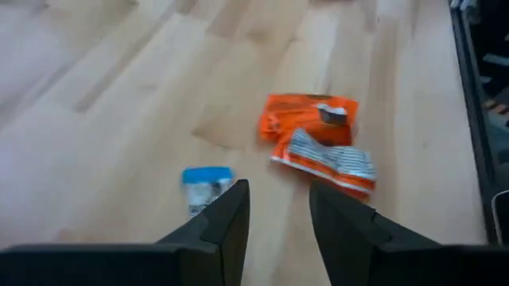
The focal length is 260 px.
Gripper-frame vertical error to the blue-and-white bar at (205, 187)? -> Down by 3 centimetres.
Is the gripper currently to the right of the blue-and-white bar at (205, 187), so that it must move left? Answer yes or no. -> Yes.
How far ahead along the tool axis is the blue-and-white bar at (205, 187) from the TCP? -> About 6 centimetres.
